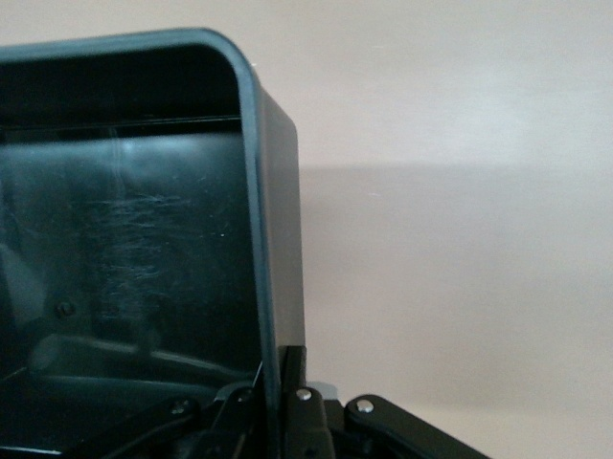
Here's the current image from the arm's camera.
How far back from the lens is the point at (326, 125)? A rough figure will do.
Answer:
Approx. 16 in.
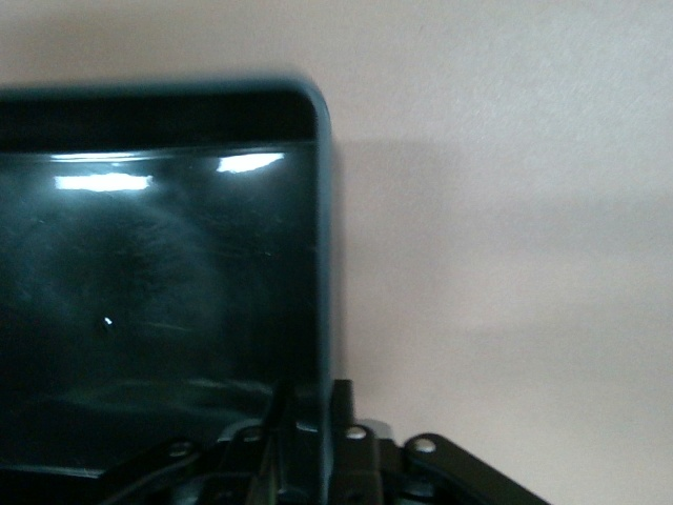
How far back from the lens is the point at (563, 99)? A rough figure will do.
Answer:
Approx. 8 in.
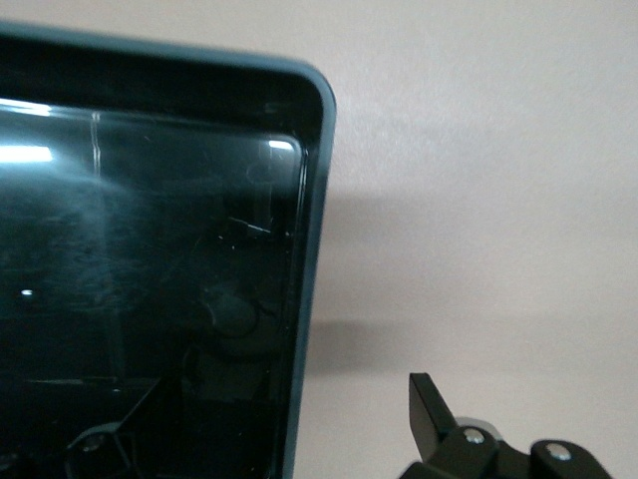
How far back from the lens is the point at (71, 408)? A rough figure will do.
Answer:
Approx. 9 in.
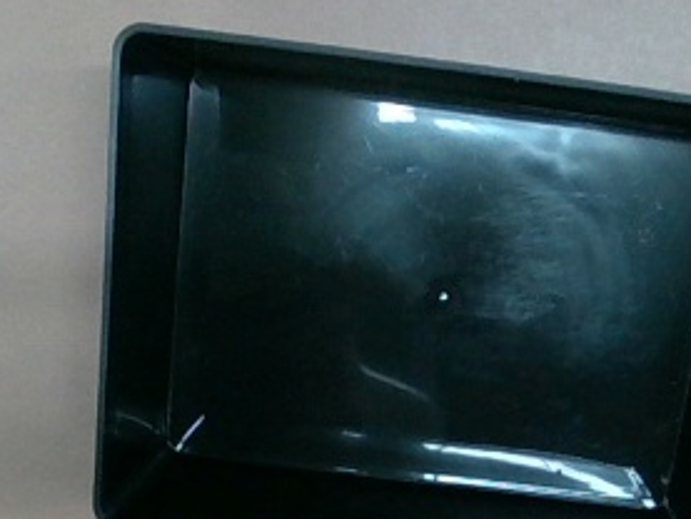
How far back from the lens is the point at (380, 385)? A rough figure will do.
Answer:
Approx. 22 in.
